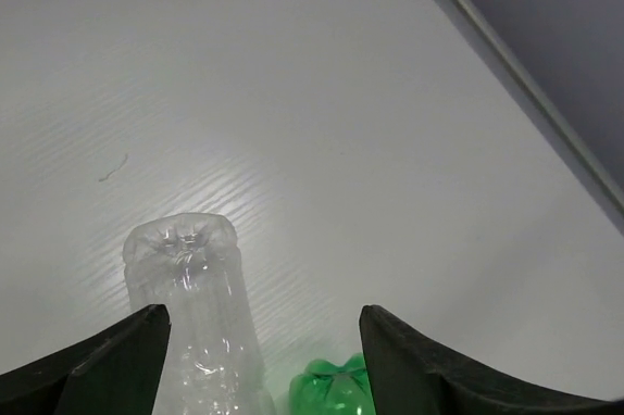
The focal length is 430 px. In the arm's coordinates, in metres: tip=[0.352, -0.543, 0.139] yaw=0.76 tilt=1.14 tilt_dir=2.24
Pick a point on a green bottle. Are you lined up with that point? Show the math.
Green bottle: at (333, 412)
Where the gripper would land if lowered straight down: (231, 338)
Offset right in the picture ≈ 0.043 m
Offset up in the picture ≈ -0.039 m
Picture right, in the arm's axes = (cos(yaw), sin(yaw)) = (cos(0.76), sin(0.76)) = (0.725, 0.689)
Picture up, in the arm's axes = (-sin(yaw), cos(yaw)) = (-0.689, 0.725)
Move = offset right × picture right + offset up × picture up = 0.043 × (0.725, 0.689) + (-0.039) × (-0.689, 0.725) = (0.058, 0.001) m
New position = tip + move = (0.352, -0.543) + (0.058, 0.001) = (0.410, -0.542) m
Length of the move = √(0.058² + 0.001²) = 0.058 m
Lined up (within 0.02 m)? 0.058 ≥ 0.02, so no
